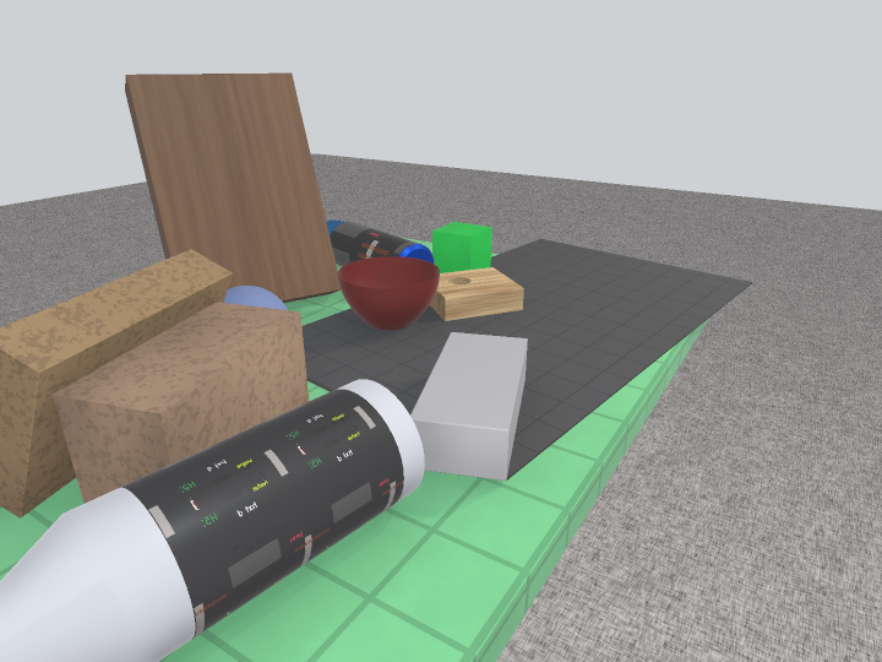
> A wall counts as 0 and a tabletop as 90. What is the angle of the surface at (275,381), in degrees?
0
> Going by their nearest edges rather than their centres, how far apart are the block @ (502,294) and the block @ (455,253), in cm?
3.1
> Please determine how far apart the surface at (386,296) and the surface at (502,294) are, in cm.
12.6
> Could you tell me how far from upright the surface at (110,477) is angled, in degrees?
0
